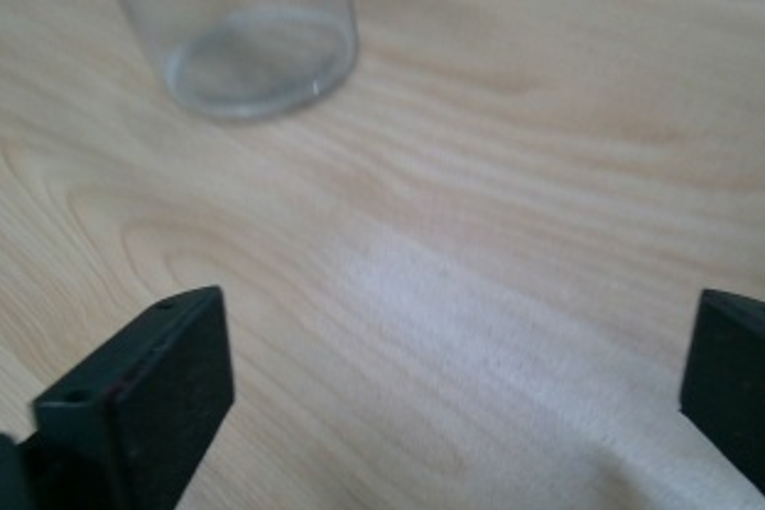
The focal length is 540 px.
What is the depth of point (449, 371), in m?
0.13
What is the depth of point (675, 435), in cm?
11.7
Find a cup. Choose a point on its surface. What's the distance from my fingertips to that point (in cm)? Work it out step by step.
Where the fingertips would meet: pixel (453, 325), depth: about 11.2 cm
Cup: pixel (248, 55), depth: about 17.1 cm
Forward = object depth - fingertip depth = 17.1 - 11.2 = 5.9 cm
Right of the fingertips: about -6.1 cm
Down from the fingertips: about -8.3 cm
Straight-line distance = sqrt(forward^2 + right^2 + down^2) = sqrt(5.9^2 + (-6.1)^2 + (-8.3)^2) = 11.9 cm
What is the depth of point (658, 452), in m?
0.12
